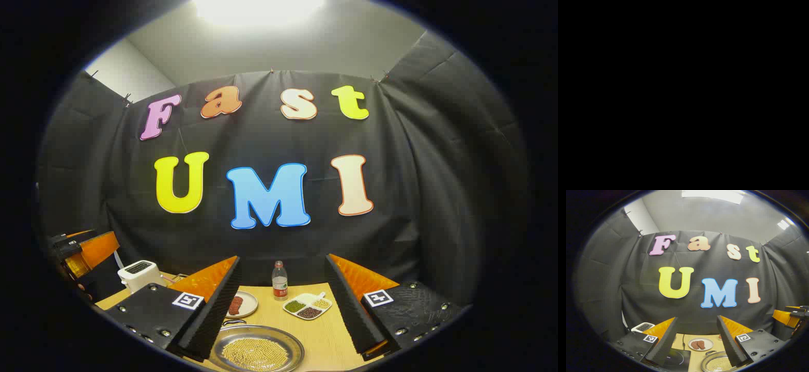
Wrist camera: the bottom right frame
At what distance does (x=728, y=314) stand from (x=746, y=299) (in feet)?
0.905

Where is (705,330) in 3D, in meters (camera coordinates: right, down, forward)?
(0.166, 0.568, 0.663)

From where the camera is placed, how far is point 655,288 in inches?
29.82

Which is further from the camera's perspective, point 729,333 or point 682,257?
point 682,257

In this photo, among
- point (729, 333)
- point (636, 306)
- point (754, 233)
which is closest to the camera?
point (729, 333)

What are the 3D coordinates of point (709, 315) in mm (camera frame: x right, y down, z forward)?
(205, 374, 682)

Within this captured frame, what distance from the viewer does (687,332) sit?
0.676 m

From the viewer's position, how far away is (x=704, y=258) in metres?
0.760

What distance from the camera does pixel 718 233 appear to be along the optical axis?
0.781m

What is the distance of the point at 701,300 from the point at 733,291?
0.332 meters

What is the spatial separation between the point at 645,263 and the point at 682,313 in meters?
0.716

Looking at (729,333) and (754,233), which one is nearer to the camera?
(729,333)

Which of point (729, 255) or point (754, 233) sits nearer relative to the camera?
point (729, 255)

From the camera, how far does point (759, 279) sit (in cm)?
66.4

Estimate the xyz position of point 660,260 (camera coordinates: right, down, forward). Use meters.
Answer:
(-0.288, -0.244, 0.795)

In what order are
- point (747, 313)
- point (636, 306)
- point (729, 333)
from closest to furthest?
point (729, 333)
point (747, 313)
point (636, 306)

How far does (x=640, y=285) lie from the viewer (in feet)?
2.550

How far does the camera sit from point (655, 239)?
84.1 cm

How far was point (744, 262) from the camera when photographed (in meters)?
0.716

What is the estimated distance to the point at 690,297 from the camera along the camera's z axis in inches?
28.38

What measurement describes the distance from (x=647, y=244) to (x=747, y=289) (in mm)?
1310

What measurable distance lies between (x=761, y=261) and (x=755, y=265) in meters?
0.144

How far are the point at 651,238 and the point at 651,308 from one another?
0.957 m
